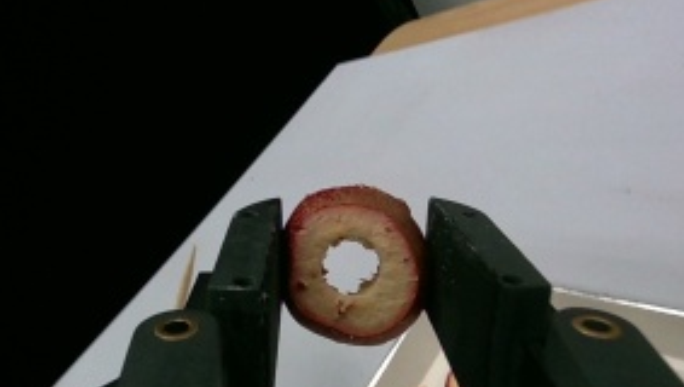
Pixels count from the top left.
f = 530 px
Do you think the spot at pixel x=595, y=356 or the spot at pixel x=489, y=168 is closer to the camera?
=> the spot at pixel x=595, y=356
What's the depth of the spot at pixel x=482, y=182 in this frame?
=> 30.3 cm
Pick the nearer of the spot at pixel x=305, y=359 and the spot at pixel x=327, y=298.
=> the spot at pixel x=327, y=298
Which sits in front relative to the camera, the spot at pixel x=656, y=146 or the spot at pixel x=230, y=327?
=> the spot at pixel x=230, y=327
